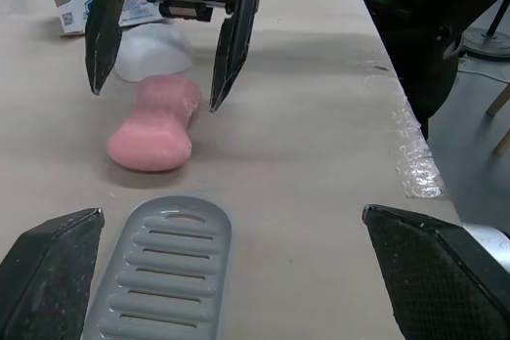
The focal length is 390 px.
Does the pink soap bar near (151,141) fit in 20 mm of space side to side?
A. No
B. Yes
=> A. No
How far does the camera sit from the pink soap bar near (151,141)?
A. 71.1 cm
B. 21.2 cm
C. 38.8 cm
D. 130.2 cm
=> B. 21.2 cm
